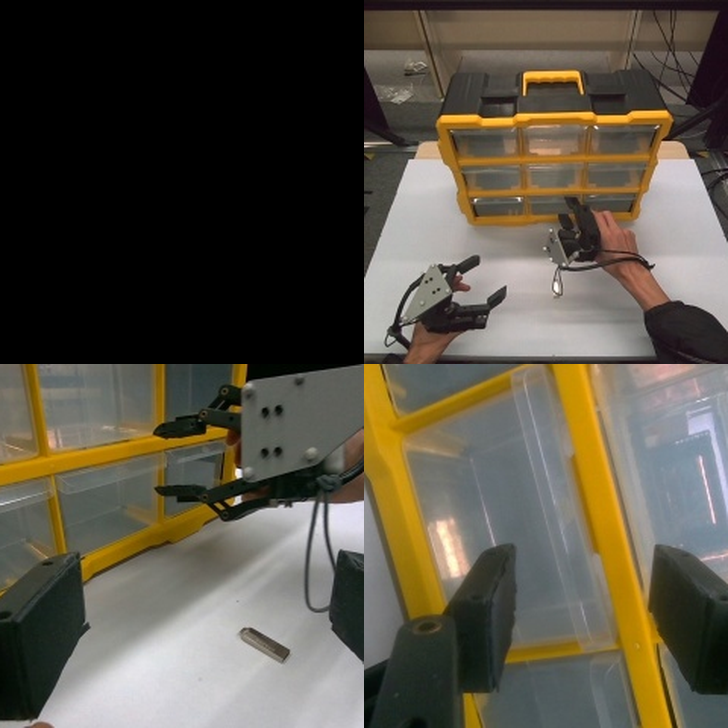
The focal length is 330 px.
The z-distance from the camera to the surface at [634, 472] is fourteen centimetres.
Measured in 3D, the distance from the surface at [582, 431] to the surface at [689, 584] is eight centimetres.
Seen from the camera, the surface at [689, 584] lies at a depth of eight centimetres.
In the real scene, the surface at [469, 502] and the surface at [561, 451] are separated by five centimetres, point to point.
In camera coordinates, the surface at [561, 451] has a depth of thirteen centimetres.
